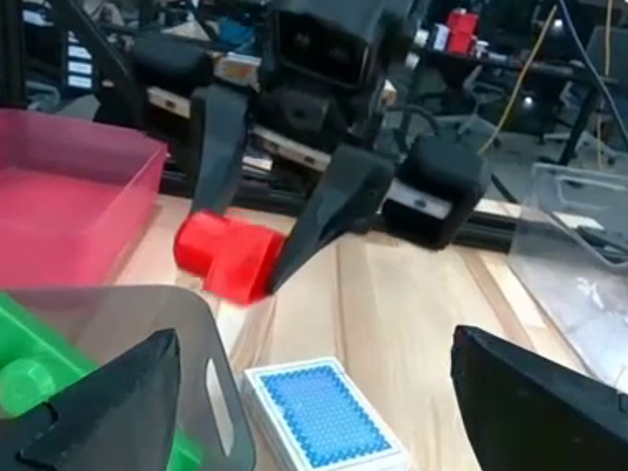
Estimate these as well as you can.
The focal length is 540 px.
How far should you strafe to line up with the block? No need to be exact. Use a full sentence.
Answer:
The sideways correction needed to align the end effector with the block is 31 mm left.
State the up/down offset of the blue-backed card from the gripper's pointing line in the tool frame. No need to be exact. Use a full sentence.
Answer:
The up/down move of the end effector in its own frame that lines it up with the blue-backed card is 139 mm down.
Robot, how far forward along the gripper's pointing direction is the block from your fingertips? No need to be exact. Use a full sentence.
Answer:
The gripper's remaining advance to be level with the block is 125 mm.
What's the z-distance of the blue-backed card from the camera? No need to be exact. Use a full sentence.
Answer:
From where the picture was taken, the blue-backed card is about 319 mm away.
